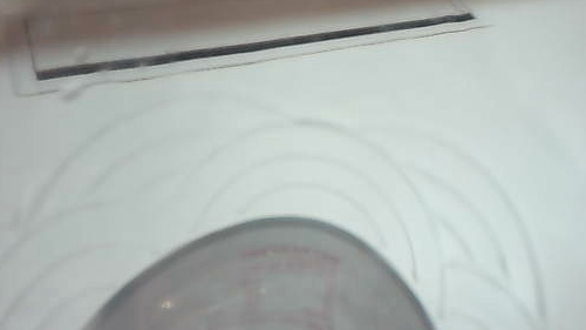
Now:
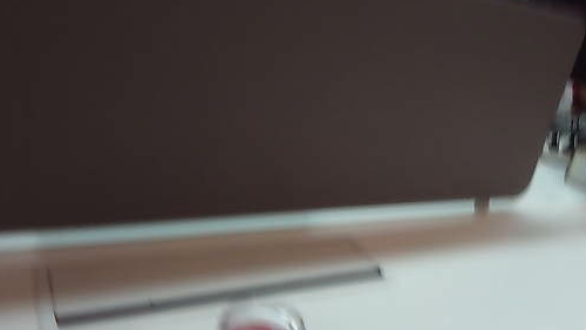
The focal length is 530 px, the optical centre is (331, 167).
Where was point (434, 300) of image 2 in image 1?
[541, 45]
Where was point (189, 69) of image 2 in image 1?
out of view
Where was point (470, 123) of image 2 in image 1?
out of view
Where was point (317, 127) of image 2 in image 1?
out of view
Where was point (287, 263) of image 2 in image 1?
[341, 9]
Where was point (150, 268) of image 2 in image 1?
[160, 16]
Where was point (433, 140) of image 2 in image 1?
out of view
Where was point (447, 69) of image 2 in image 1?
out of view
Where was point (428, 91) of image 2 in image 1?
out of view
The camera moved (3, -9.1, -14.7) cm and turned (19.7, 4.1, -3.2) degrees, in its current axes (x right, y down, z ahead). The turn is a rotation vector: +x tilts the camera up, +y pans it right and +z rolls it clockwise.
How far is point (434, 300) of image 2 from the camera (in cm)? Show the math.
Match in image 1: (541, 45)
Lens distortion: small
With the camera's turn undone = (541, 45) rotated by (-19.7, -4.1, 3.2) degrees = (496, 241)
Disparity in x = 496 - 434 = 62 px
Pixels from centre = 496 - 331 = 165 px
Depth = (focal length * move right - pixels from centre * move ahead) / disparity = (530 * 3 - 165 * (-14.7)) / 62 = (1590 - (-2425.5)) / 62 = 4015.5 / 62 = 64.8 cm
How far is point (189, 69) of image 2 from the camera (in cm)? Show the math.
Match in image 1: out of view, so can't triangulate
Estimated depth ≈ 58.4 cm
